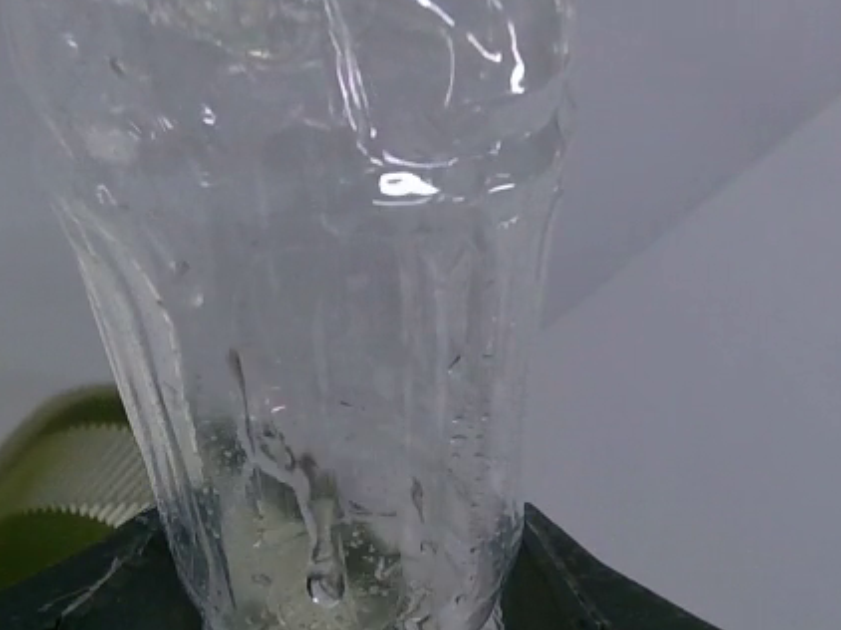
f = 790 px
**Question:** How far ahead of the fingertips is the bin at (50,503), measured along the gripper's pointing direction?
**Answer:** 6.1 inches

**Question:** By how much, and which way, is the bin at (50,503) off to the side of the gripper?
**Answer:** 7.2 inches to the left

